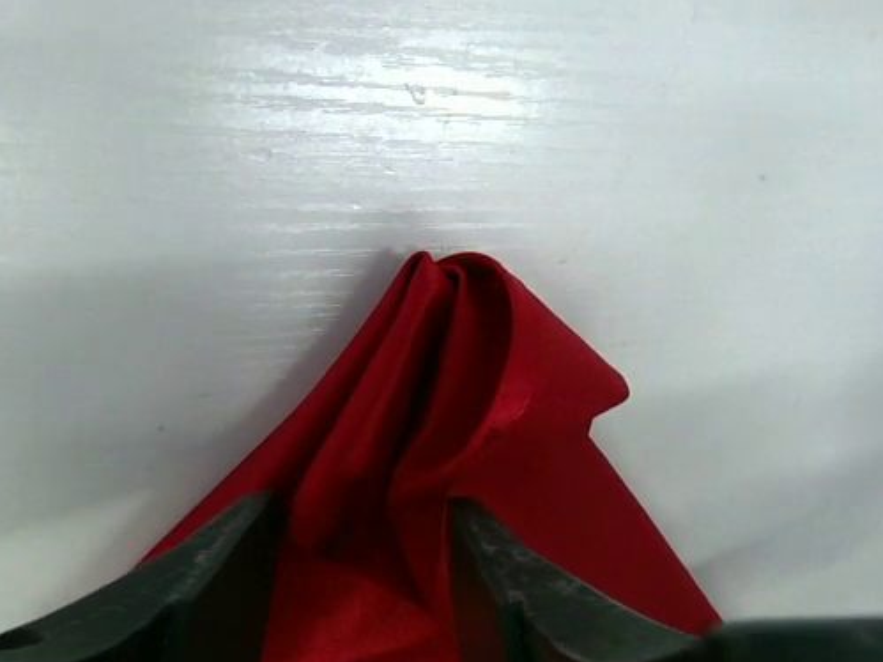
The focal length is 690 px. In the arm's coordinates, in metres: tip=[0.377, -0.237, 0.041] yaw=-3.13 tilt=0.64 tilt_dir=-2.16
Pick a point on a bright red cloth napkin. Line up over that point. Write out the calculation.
Bright red cloth napkin: pixel (466, 393)
Where the gripper would land: (340, 482)
Gap right in the picture: about 0.029 m
Gap up in the picture: about 0.019 m
Picture right, in the arm's axes = (cos(yaw), sin(yaw)) = (cos(-3.13), sin(-3.13)) = (-1.000, -0.012)
Picture up, in the arm's axes = (-sin(yaw), cos(yaw)) = (0.012, -1.000)
Move = gap right * picture right + gap up * picture up = 0.029 * (-1.000, -0.012) + 0.019 * (0.012, -1.000) = (-0.029, -0.019) m
New position = tip + move = (0.377, -0.237) + (-0.029, -0.019) = (0.348, -0.256) m
Distance to move = sqrt((-0.029)^2 + (-0.019)^2) = 0.035 m
Lined up already (within 0.02 m)? 0.035 >= 0.02, so no
